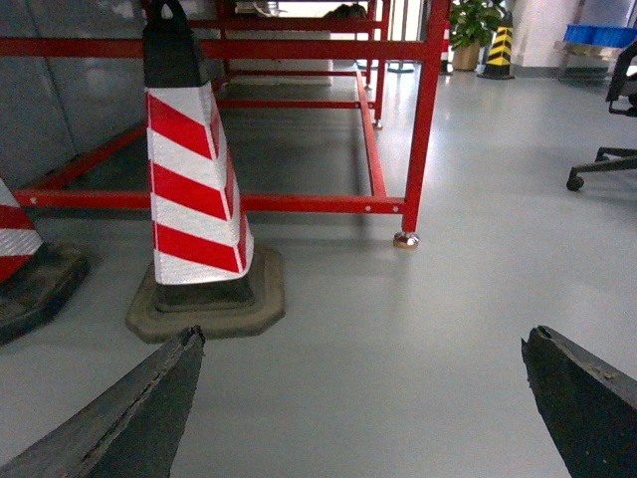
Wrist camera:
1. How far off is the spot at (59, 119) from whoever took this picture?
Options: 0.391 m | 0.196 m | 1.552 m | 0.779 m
1.552 m
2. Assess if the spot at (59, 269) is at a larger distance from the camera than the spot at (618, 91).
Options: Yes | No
No
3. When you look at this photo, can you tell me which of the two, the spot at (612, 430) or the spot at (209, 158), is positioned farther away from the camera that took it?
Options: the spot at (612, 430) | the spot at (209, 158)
the spot at (209, 158)
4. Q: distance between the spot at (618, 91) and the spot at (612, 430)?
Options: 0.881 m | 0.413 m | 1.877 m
1.877 m
